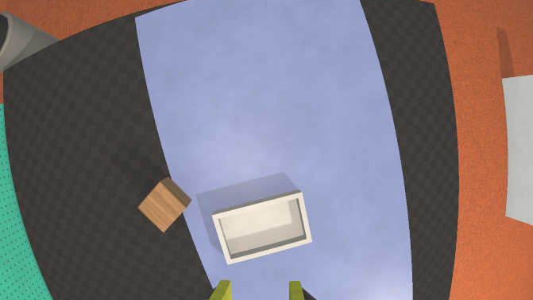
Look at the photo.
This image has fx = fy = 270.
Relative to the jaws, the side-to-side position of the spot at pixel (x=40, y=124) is 30 centimeters to the left.
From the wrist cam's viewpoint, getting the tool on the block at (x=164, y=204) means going up.
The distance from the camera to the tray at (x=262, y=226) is 31 centimeters.
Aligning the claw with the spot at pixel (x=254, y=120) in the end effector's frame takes 2 centimeters to the left and 13 centimeters up.
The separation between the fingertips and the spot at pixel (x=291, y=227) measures 19 centimeters.
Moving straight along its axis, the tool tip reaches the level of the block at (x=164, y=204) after 12 centimeters.
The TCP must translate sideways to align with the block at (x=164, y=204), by 11 centimeters to the left.
